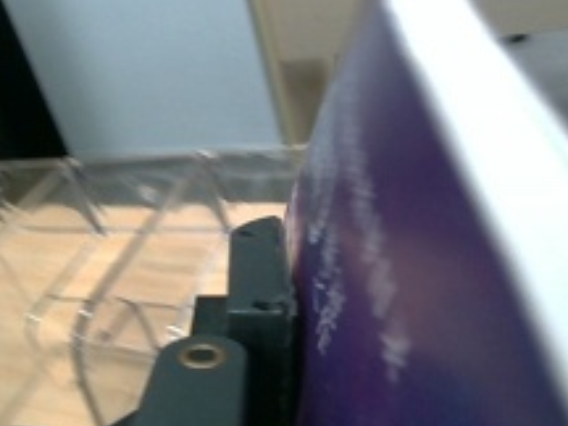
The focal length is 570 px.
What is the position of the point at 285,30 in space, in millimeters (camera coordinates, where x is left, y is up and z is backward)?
(-1, 491, -1553)

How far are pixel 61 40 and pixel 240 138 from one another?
2.022 ft

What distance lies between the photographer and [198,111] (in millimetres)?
1775

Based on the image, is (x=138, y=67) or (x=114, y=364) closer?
(x=114, y=364)

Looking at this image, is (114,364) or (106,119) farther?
(106,119)

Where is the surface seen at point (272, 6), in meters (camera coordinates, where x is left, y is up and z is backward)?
(0.034, 0.544, -1.520)

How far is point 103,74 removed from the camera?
175.7 centimetres

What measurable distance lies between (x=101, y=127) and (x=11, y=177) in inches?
65.06

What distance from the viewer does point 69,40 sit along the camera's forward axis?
1707 mm

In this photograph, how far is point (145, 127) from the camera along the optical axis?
72.79 inches

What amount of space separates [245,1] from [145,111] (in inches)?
19.79

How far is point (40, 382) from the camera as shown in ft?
1.161

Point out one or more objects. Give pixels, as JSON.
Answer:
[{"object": "purple cover", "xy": [437, 348]}]

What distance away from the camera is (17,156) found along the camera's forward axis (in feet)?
5.282

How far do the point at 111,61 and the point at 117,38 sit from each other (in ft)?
0.266

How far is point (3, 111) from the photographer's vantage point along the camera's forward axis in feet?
5.100

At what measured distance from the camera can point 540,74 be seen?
72.34 inches
